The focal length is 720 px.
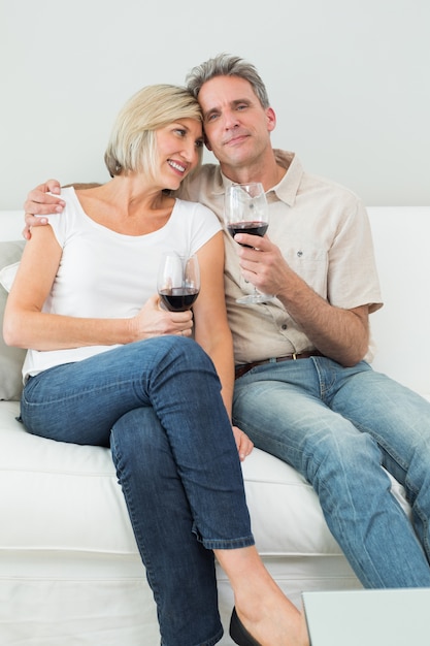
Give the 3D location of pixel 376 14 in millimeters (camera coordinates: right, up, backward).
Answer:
(545, 1037, -2438)

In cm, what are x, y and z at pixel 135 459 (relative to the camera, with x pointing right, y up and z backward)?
(-16, -27, -142)

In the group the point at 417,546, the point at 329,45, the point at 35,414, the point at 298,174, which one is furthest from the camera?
the point at 329,45

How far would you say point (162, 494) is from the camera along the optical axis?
1.41 metres

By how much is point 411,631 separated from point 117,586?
0.86 meters

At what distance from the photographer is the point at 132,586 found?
1.57m

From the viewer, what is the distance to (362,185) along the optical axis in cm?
258

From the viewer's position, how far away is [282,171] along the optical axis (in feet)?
7.03

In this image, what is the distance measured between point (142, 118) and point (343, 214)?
2.01ft

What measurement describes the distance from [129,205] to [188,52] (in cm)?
74

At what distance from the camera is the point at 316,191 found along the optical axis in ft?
6.77

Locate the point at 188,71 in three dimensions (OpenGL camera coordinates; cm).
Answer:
(-9, 84, -243)

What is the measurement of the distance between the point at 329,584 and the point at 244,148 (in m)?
1.14

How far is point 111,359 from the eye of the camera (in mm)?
1576

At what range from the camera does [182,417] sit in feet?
4.73

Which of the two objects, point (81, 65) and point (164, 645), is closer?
point (164, 645)

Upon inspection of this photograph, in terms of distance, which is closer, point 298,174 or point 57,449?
point 57,449

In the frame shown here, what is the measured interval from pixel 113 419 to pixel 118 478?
138 mm

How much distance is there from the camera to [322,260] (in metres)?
2.02

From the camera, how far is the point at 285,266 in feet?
5.66

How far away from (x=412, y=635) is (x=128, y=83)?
2032 millimetres

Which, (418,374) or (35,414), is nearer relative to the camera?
(35,414)

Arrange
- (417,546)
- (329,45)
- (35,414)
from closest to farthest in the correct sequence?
(417,546), (35,414), (329,45)
